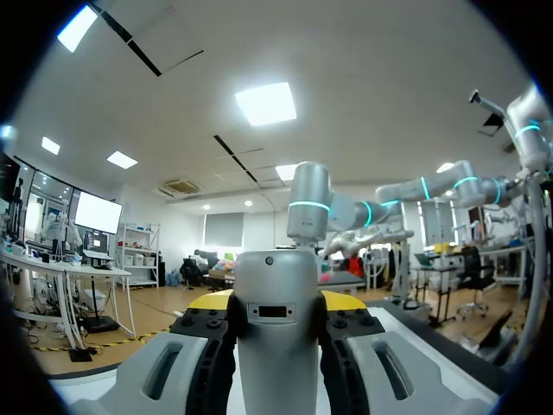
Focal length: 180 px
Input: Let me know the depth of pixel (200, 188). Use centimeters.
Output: The camera is 425.5 cm from pixel (200, 188).
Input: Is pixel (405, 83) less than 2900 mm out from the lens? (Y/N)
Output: Y.
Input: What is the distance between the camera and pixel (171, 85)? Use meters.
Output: About 1.349 m from the camera.
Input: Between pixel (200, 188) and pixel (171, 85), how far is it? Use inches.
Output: 122.4 in
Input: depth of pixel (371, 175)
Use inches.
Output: Pixel (371, 175) sits about 142.3 in away.
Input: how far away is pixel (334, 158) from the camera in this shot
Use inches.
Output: Depth: 121.5 in.
